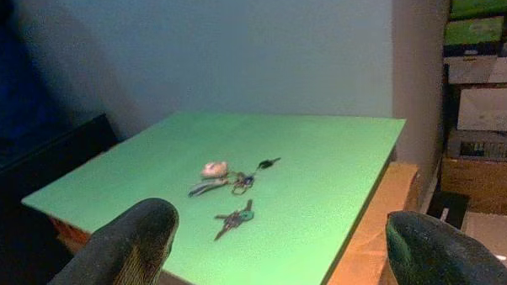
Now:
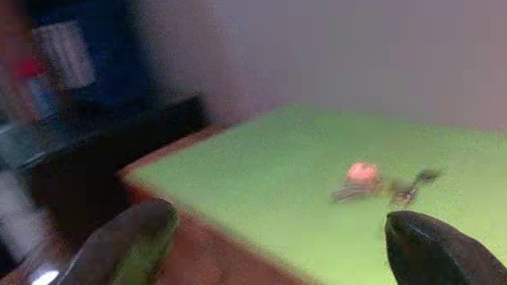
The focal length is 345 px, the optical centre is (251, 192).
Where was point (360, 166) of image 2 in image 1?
[212, 163]
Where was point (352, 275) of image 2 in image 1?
[187, 253]
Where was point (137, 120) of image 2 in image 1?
[41, 147]
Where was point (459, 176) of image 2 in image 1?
[292, 158]
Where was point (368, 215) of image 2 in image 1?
[213, 203]
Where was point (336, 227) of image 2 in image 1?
[186, 217]
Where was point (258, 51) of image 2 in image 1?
[142, 69]
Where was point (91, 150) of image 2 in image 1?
out of view
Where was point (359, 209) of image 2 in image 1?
[207, 199]
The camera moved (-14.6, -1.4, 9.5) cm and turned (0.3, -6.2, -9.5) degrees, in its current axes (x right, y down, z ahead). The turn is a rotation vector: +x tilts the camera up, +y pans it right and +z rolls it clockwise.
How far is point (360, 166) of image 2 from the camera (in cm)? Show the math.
In image 1: (212, 163)
Lens distortion: small
Without the rotation = (212, 163) rotated by (-0.3, 6.2, 9.5) degrees = (254, 162)
Parallax in x = 254 - 360 = -106 px
Pixels from centre = 254 - 251 = 3 px
Depth = (focal length * move right - pixels from centre * move ahead) / parallax = (345 * (-14.6) - 3 * 9.5) / (-106) = (-5037 - 28.5) / (-106) = -5065.5 / (-106) = 47.8 cm
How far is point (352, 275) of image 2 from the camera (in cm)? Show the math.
In image 1: (187, 253)
Lens distortion: small
Without the rotation = (187, 253) rotated by (-0.3, 6.2, 9.5) degrees = (216, 246)
Parallax in x = 216 - 352 = -136 px
Pixels from centre = 216 - 251 = -35 px
Depth = (focal length * move right - pixels from centre * move ahead) / parallax = (345 * (-14.6) - (-35) * 9.5) / (-136) = (-5037 - (-332.5)) / (-136) = -4704.5 / (-136) = 34.6 cm
